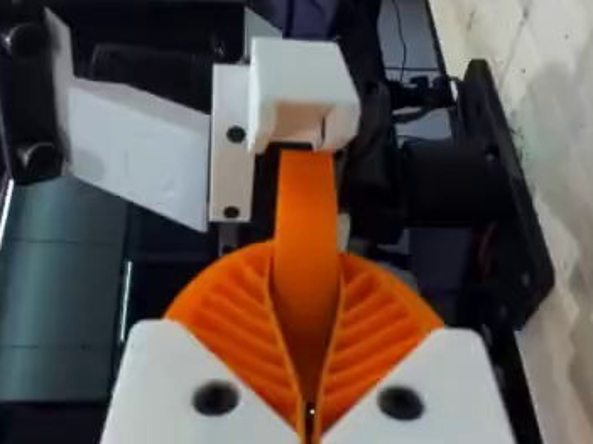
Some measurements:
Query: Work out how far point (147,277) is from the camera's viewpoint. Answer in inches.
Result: Approximately 130.4 in.
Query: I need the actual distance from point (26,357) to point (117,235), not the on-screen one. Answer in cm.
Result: Approximately 77.0 cm.
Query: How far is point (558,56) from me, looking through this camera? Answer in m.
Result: Approximately 0.356 m.
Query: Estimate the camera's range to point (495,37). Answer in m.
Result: Approximately 0.451 m.
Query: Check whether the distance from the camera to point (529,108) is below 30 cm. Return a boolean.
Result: False
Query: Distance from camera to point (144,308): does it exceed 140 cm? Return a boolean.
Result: True
